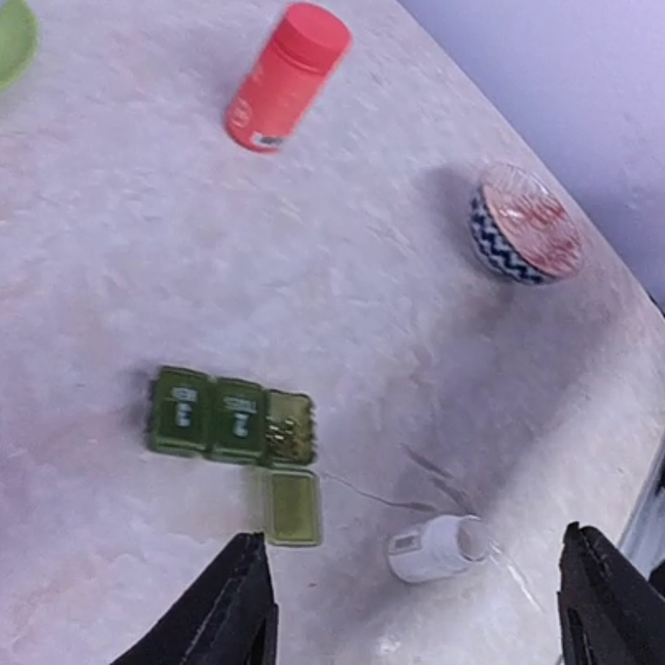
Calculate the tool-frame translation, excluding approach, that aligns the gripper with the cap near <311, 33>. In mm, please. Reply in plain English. In the gripper frame, pointing the fingers straight at the cap near <311, 33> calls for a shift of 63mm to the left and 69mm up.
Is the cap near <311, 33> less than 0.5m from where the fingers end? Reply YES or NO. YES
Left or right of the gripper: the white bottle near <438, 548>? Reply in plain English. The side of the gripper that the white bottle near <438, 548> is on is the right.
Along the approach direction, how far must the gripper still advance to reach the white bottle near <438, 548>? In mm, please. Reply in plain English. Along the gripper's pointing direction, the white bottle near <438, 548> lies ahead of the fingertips by 121mm.
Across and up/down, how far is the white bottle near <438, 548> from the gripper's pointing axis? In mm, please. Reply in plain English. To line the gripper up with the white bottle near <438, 548> in its own frame, it should move 14mm to the right and 160mm down.
